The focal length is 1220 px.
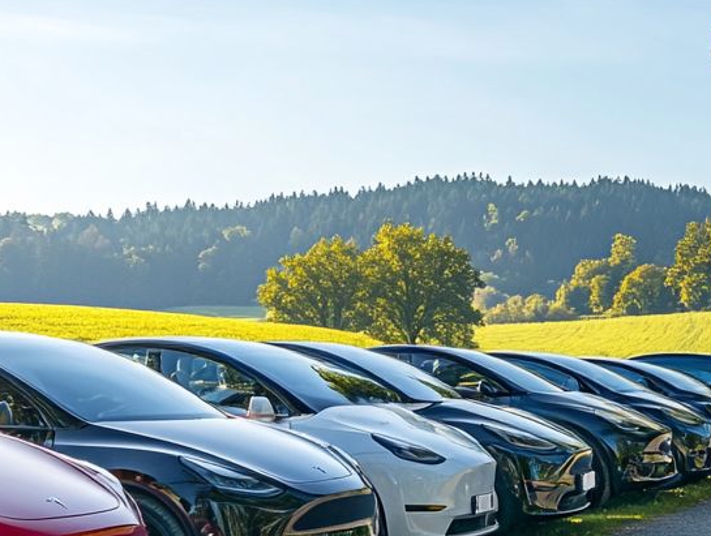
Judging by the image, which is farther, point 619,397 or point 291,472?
point 619,397

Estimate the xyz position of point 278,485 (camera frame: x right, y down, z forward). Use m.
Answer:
(-0.41, 1.19, 6.66)

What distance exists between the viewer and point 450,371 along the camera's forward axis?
40.8ft

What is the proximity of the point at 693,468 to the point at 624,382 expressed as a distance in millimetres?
1967

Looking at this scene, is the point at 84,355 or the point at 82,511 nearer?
the point at 82,511

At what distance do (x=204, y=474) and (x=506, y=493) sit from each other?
142 inches

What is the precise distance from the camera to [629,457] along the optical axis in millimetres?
11379

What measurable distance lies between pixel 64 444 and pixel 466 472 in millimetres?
2784

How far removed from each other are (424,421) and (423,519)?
4.04ft

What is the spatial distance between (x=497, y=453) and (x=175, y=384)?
9.33ft

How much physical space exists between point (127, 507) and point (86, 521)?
1.17 ft

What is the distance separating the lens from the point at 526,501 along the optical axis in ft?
31.3

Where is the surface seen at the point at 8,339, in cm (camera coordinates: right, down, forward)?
(-212, 45, 782)

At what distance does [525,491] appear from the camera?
9568mm

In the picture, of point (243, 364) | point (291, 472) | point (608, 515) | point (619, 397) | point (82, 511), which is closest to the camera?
point (82, 511)

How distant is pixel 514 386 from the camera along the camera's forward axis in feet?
40.0

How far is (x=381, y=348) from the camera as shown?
520 inches

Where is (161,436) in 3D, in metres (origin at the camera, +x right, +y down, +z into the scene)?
(-1.08, 0.95, 6.99)

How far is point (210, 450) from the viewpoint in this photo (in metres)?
6.88

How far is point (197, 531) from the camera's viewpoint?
256 inches

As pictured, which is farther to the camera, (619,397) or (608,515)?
(619,397)

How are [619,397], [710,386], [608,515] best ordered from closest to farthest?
[608,515] < [619,397] < [710,386]

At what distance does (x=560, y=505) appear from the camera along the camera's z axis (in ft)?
32.0
